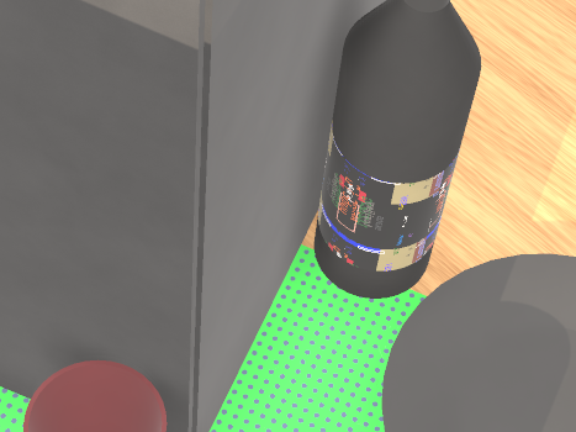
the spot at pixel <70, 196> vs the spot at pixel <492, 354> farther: spot at pixel <492, 354>
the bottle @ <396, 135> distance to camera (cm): 98
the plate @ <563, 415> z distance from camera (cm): 111
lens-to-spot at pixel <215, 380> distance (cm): 104
